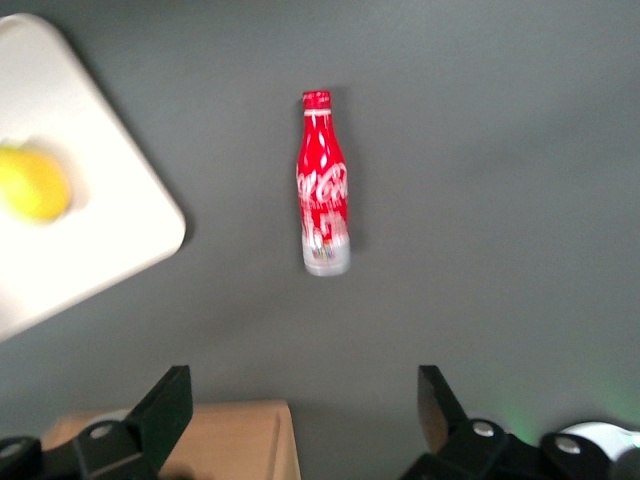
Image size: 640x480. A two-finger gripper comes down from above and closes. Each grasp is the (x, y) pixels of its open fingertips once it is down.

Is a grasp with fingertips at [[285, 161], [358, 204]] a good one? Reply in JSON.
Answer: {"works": true}

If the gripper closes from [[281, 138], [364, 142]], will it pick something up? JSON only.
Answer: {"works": false, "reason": "off_balance"}

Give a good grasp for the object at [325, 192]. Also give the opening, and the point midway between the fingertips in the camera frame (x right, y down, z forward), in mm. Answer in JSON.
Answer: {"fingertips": [[287, 188], [356, 183]], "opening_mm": 72, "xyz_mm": [-2, -57, 406]}

